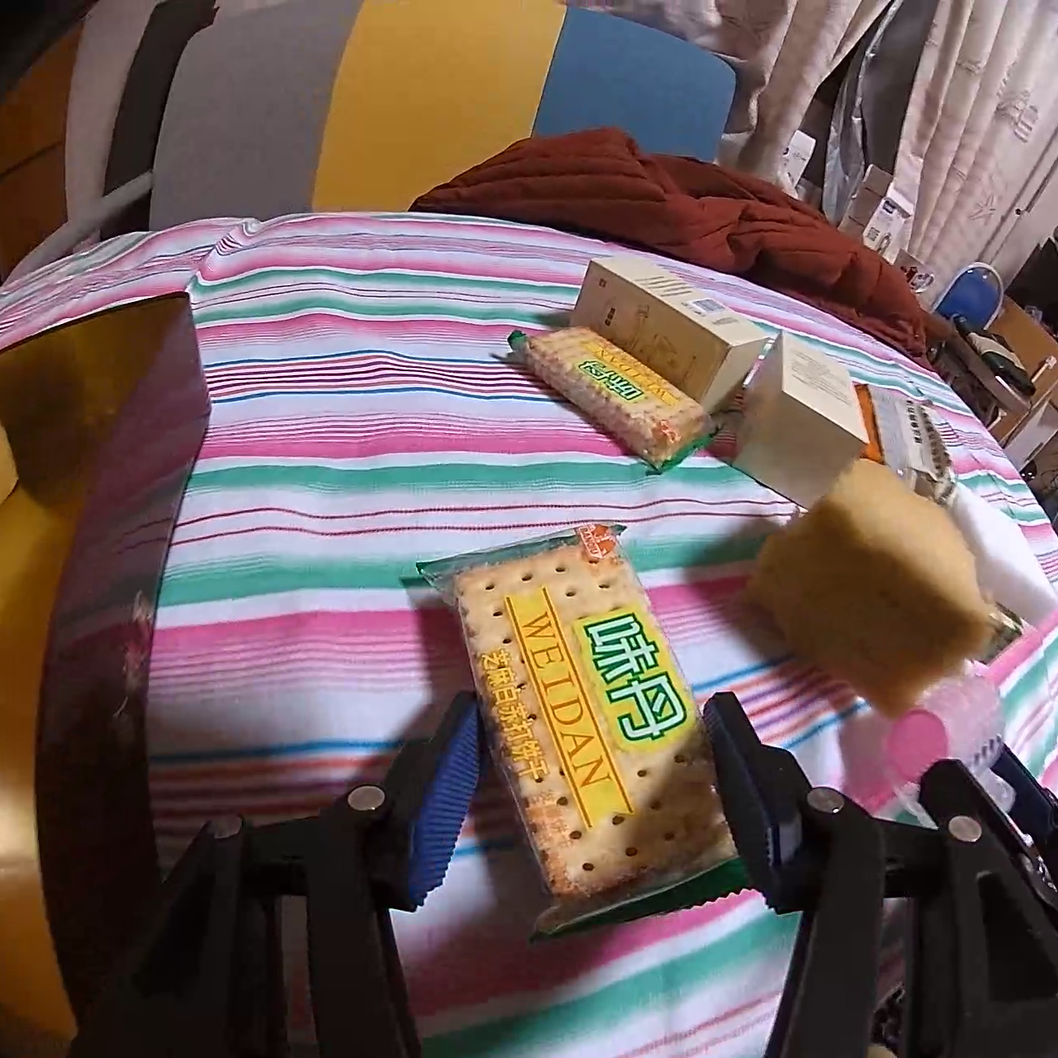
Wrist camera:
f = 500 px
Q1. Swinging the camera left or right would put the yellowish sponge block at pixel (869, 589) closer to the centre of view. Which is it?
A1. Right.

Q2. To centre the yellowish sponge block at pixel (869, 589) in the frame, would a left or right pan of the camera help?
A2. Right.

